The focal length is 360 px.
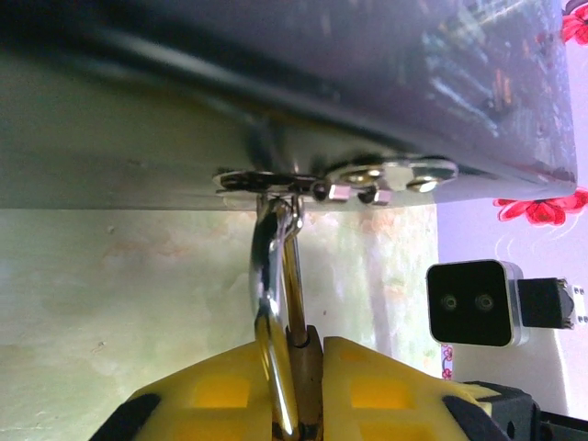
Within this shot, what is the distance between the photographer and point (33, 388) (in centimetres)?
9.4

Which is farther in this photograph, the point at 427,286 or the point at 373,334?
the point at 373,334

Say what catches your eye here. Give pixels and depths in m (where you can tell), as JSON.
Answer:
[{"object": "silver shackle", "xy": [266, 276], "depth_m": 0.060}, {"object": "metal clasp", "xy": [266, 179]}, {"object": "padlock", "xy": [310, 355], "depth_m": 0.080}]

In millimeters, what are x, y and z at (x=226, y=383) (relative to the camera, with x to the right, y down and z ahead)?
(-13, 32, 71)

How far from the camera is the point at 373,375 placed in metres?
0.071

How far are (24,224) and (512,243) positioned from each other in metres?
0.597

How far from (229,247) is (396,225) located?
9.63 inches

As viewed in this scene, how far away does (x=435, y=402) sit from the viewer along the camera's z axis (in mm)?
61

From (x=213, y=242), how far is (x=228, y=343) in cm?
4.4

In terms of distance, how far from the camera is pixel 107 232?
11.5cm

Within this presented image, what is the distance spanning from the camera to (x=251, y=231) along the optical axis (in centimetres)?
17.5

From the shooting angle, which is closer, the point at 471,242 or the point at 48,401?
the point at 48,401

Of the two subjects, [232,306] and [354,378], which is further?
[232,306]

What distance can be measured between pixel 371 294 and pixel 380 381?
0.233 meters

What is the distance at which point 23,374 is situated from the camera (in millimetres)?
93

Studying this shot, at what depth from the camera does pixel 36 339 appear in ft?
0.314

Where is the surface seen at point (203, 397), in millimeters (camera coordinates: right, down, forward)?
(-18, 36, 72)

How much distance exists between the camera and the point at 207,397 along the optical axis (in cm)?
7.3
